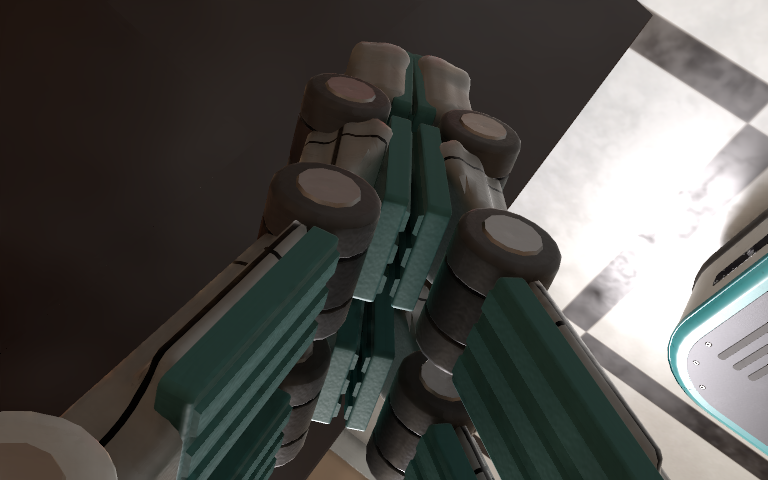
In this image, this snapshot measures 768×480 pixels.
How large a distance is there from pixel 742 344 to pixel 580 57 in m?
0.73

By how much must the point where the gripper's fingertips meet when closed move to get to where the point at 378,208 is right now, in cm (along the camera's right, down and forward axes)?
(0.0, 0.7, -5.5)

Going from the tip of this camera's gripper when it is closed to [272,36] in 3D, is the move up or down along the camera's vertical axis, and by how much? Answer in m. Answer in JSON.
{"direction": "up", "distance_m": 0.050}

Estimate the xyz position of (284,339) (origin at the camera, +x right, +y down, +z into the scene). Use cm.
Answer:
(-1.1, 1.1, 8.1)

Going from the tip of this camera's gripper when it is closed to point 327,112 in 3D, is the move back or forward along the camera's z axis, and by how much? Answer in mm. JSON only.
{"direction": "back", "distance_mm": 32}

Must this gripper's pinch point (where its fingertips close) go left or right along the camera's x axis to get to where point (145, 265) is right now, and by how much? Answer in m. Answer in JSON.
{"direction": "left", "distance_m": 0.056}

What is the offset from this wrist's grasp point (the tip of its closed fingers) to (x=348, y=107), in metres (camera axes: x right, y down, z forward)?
(-0.005, -0.011, -0.032)

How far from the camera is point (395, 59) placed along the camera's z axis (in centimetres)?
14.0

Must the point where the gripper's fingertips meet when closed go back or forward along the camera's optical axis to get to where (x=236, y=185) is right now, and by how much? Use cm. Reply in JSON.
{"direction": "forward", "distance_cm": 4.0}

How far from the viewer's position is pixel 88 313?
160mm

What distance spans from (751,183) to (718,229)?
0.313 feet

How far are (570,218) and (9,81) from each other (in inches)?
42.45

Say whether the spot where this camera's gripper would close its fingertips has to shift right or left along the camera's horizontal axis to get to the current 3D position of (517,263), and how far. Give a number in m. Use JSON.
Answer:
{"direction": "right", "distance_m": 0.018}

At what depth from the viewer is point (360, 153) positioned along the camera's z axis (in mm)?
107

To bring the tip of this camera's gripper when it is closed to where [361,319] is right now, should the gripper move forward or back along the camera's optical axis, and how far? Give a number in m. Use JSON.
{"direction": "back", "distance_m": 0.026}

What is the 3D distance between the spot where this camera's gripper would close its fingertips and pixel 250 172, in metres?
0.06

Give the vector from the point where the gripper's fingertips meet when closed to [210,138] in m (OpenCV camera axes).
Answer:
(-0.045, -0.016, 0.043)

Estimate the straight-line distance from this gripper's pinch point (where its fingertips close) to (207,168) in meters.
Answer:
0.06

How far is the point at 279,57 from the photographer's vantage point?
213 millimetres

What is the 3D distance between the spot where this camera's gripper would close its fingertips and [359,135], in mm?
36
